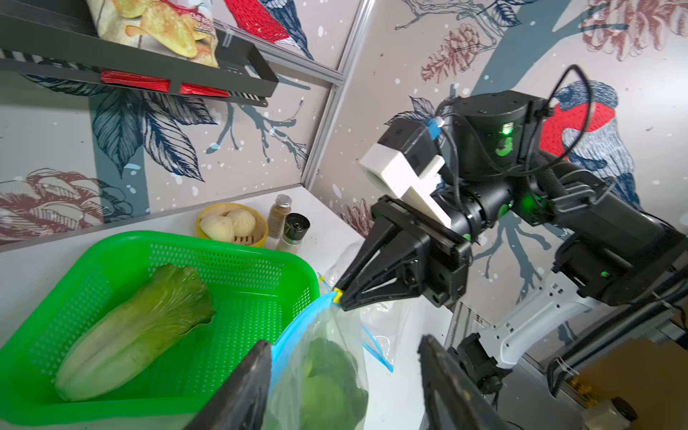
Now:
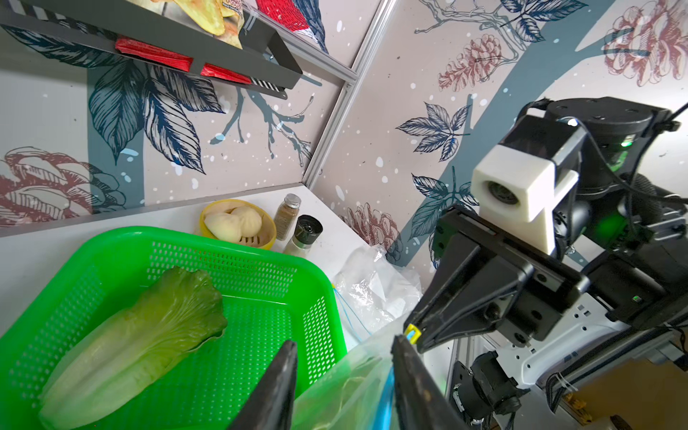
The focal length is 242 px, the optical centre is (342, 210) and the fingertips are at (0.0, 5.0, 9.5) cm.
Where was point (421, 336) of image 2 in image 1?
[342, 296]
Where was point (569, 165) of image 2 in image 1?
[429, 152]
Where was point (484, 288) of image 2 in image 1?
[390, 256]
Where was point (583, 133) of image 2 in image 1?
[426, 128]
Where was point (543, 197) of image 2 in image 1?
[405, 179]
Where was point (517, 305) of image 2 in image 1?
[431, 271]
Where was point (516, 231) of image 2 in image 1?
[421, 210]
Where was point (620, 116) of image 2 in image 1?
[499, 109]
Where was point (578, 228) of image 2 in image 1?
[496, 206]
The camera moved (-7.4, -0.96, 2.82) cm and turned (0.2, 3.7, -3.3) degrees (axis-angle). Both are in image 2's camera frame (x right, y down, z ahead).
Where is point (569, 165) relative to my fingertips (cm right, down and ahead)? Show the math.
Match in image 1: (429, 152)
Lens distortion: small
Without the rotation = (429, 152) rotated by (-0.2, -3.7, 3.3) degrees = (415, 159)
Disparity in x = 415 − 569 = -154 px
Pixels from centre = 415 − 342 = 73 px
Depth = (focal length × move right − pixels from centre × move ahead) ÷ disparity = (242 × (-7.4) − 73 × 2.82) ÷ (-154) = (-1790.8 − 205.86) ÷ (-154) = -1996.66 ÷ (-154) = 13.0 cm
Right of the camera ≈ 12.3 cm
Down from the camera ≈ -2.3 cm
Offset = (right, down, depth) − fingertips = (12.3, -2.3, 13.0) − (0.0, 5.0, 9.5) = (12.3, -7.3, 3.5) cm
Would the fingertips close on that exact spot? no
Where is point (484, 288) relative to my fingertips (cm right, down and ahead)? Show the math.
Match in image 1: (390, 256)
Lens distortion: small
Without the rotation = (390, 256) rotated by (-0.2, -3.7, 3.3) degrees = (371, 259)
Disparity in x = 371 − 484 = -113 px
Pixels from centre = 371 − 342 = 29 px
Depth = (focal length × move right − pixels from centre × move ahead) ÷ disparity = (242 × (-7.4) − 29 × 2.82) ÷ (-113) = (-1790.8 − 81.78) ÷ (-113) = -1872.58 ÷ (-113) = 16.6 cm
Right of the camera ≈ 9.8 cm
Down from the camera ≈ 5.0 cm
Offset = (right, down, depth) − fingertips = (9.8, 5.0, 16.6) − (0.0, 5.0, 9.5) = (9.8, 0.0, 7.1) cm
Would the fingertips close on that exact spot? no
